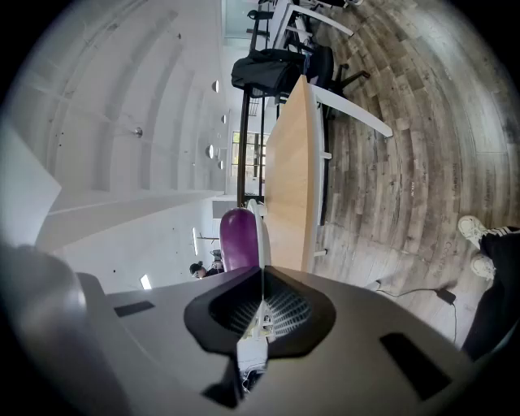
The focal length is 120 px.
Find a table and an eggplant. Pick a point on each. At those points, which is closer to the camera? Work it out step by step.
Table: at (292, 179), depth ≈ 51.5 cm
Eggplant: at (238, 240), depth ≈ 11.1 cm
Compare the depths: 11.1 < 51.5
Closer: eggplant
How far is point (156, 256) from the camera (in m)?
2.773
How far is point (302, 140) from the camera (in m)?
0.404
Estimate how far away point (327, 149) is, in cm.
122.1
